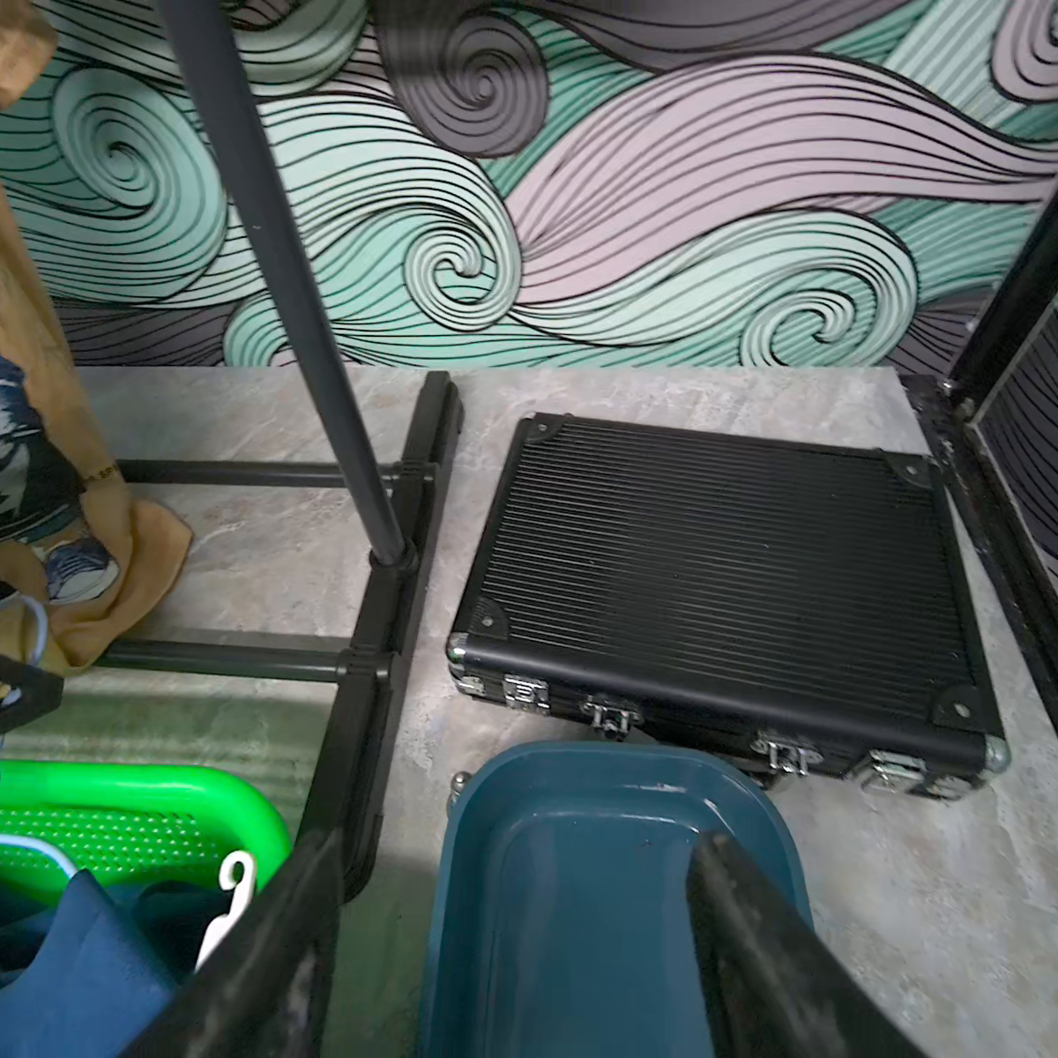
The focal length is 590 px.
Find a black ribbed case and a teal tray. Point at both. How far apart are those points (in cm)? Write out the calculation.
Black ribbed case: pixel (722, 588), depth ≈ 35.8 cm
Teal tray: pixel (555, 914), depth ≈ 31.4 cm
Difference in the image plane ≈ 18.8 cm
Depth difference = 35.8 − 31.4 = 4.4 cm
Distance = √(difference in the image plane² + depth difference²) = √(18.8² + 4.4²) = 19.3 cm
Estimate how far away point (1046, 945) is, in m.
0.297
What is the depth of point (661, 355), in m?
0.582
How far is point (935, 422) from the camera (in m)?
0.530
